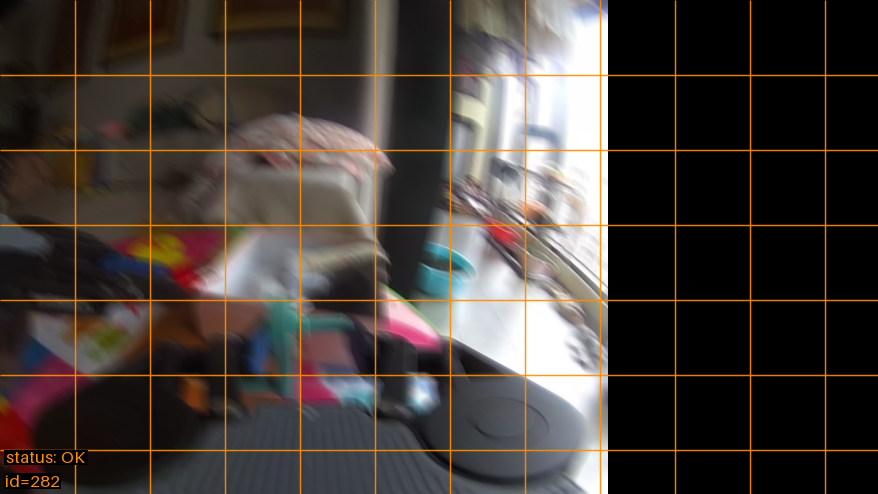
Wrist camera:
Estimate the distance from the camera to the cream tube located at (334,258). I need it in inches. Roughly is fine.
Somewhere near 15 in.

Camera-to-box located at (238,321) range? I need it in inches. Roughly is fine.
I'd estimate 11 in.

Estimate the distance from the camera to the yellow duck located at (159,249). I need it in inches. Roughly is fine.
The camera is 19 in from the yellow duck located at (159,249).

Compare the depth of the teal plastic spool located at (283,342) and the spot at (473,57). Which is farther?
The spot at (473,57), it's more distant.

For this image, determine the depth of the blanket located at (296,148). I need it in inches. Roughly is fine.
Depth: 22 in.

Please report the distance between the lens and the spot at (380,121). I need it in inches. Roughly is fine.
The camera is 31 in from the spot at (380,121).

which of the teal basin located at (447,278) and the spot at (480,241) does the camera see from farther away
It's the spot at (480,241).

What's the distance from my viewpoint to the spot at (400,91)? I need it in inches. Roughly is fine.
Close to 31 in.

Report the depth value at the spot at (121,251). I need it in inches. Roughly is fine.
Somewhere near 18 in.

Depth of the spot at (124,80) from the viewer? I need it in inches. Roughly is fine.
It's 49 in away.

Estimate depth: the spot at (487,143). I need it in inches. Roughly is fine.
It's about 114 in away.

